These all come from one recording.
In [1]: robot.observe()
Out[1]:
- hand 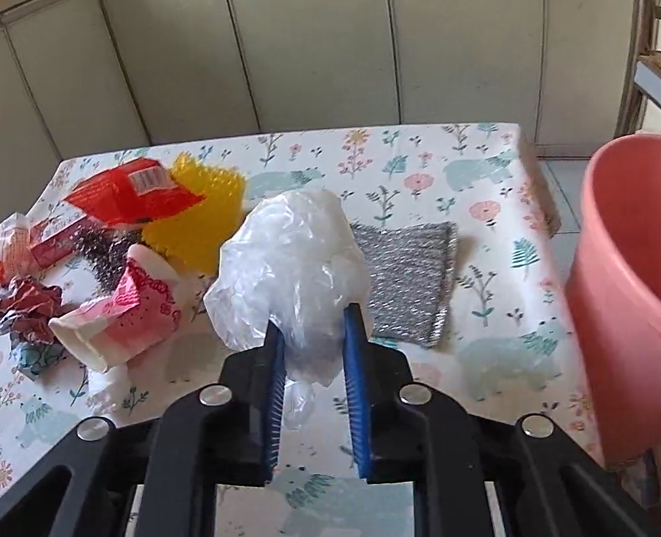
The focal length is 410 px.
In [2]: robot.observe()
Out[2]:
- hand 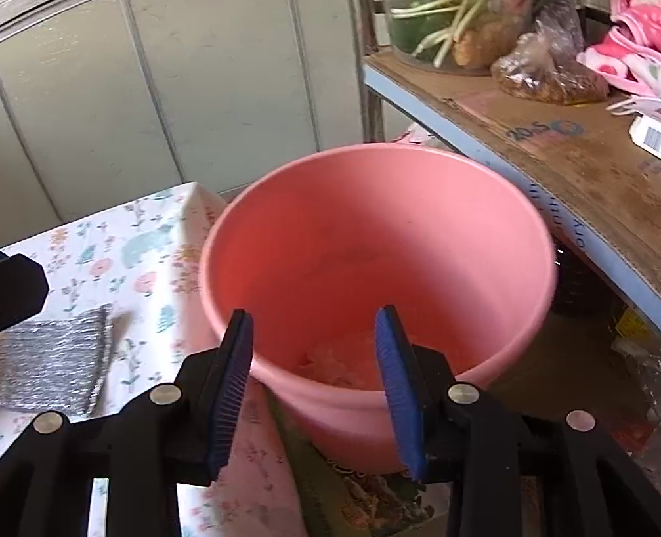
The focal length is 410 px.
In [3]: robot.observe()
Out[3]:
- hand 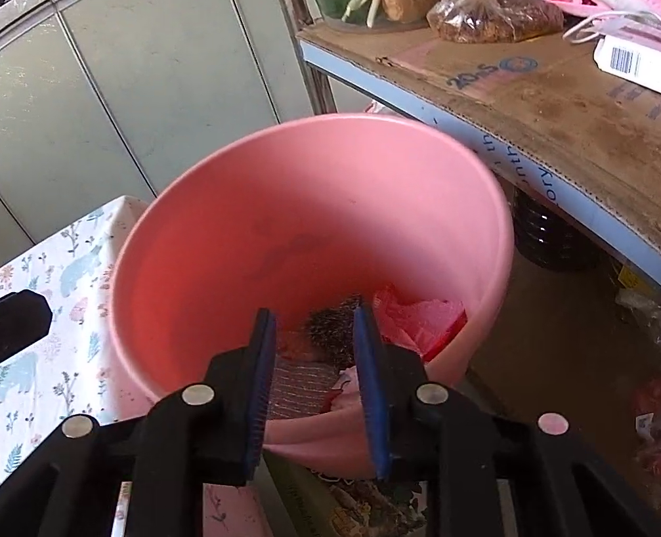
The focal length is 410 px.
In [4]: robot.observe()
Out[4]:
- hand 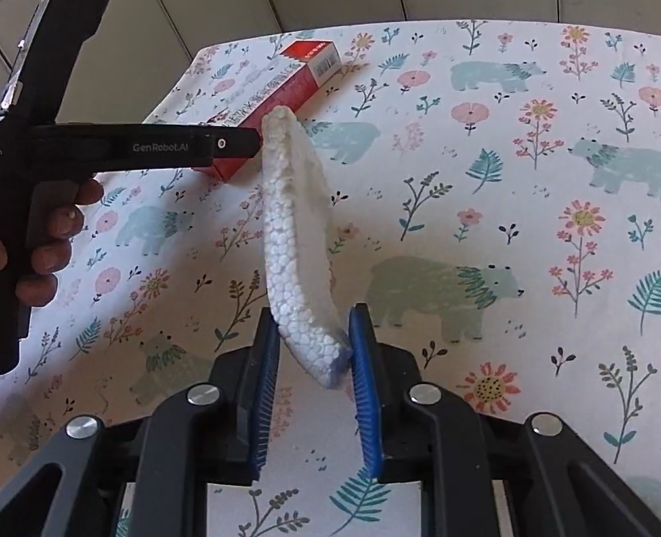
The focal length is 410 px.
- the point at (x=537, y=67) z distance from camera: 22.4 cm.
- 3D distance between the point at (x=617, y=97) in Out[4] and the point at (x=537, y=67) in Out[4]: 6.1 cm.
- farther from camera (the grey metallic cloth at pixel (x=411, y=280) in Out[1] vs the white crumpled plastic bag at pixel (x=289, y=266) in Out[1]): The grey metallic cloth.
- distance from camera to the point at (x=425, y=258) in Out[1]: 24.5 cm.
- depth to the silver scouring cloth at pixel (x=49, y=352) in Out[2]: 24.7 cm.
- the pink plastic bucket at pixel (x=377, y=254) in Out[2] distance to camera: 38.6 cm.
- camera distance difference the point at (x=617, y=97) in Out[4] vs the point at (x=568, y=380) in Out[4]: 6.2 cm.
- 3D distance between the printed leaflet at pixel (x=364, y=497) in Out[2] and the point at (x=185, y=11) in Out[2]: 98.4 cm.
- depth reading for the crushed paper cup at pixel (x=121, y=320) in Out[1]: 20.7 cm.
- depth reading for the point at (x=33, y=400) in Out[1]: 20.9 cm.
